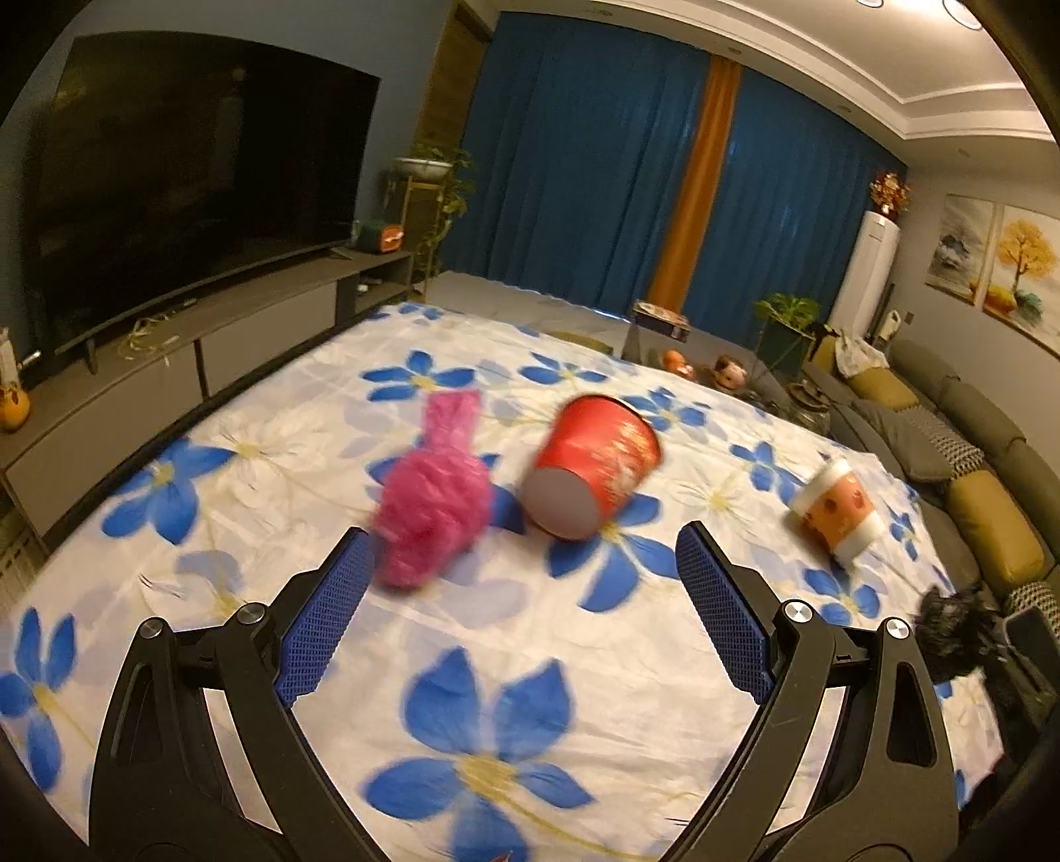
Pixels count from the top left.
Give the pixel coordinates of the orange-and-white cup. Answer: (837, 506)
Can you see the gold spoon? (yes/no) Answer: no
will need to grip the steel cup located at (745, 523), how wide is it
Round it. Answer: I don't see a steel cup.
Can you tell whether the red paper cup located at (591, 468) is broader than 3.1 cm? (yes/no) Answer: yes
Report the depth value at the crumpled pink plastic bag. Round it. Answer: ~18 cm
